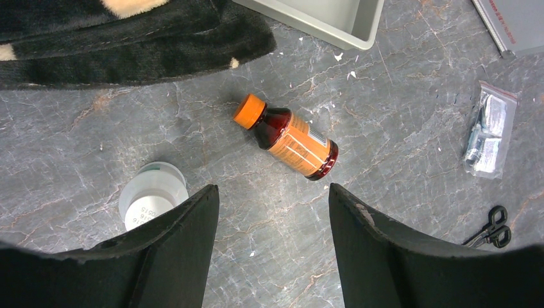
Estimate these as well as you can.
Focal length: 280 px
(1) Could you tell me the width of the orange cap seen at 249,111?
Solution: ~1.9 cm
(2) When you look at this photo, can you tell me which of the two, the white round container seen at 152,201 or the orange cap seen at 249,111, is positioned farther away from the camera that took it?
Solution: the orange cap
(3) how long is the thing, the orange cap seen at 249,111
Solution: ~2.8 cm
(4) Please estimate how far the orange cap seen at 249,111 lies from the white round container seen at 152,201.
Solution: ~11.1 cm
